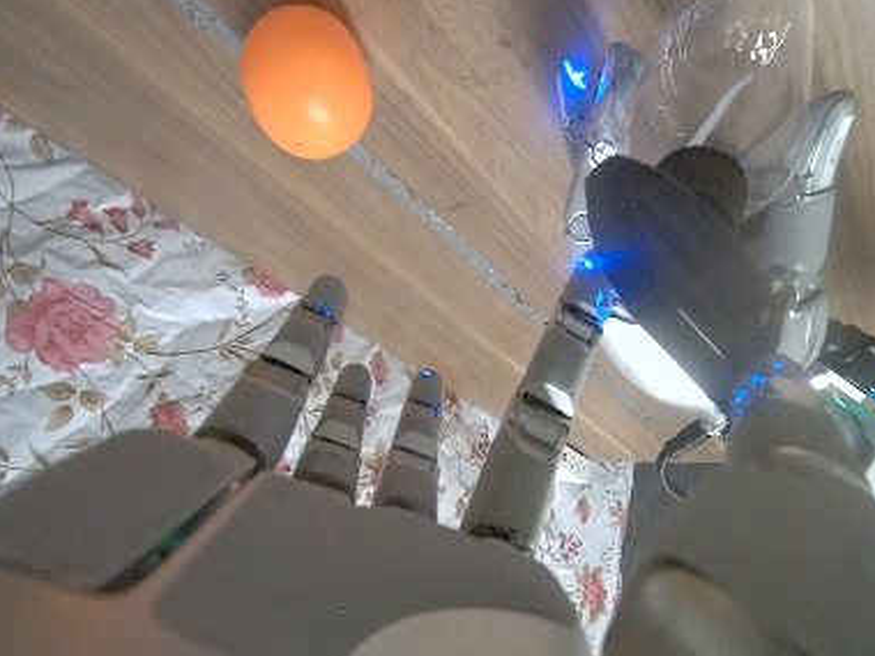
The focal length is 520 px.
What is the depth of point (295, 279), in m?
0.60
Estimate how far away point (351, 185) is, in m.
0.43
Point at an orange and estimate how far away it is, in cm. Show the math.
Location: (305, 72)
Edge pixels: (247, 101), (365, 61)
Apparent span = sqrt((365 - 247)^2 + (101 - 61)^2) = 125 px
True span: about 6.9 cm
Distance = focal length * true span / apparent span = 520 * 6.9 / 125 = 28.7 cm
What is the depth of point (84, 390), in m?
0.47
